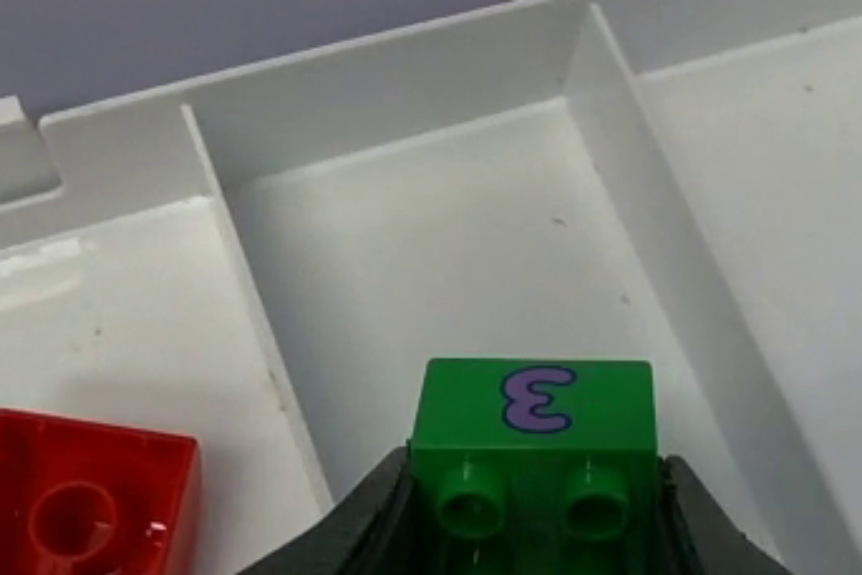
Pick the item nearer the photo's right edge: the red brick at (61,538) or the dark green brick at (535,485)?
the dark green brick
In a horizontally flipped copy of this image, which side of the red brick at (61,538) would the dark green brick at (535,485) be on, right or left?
left
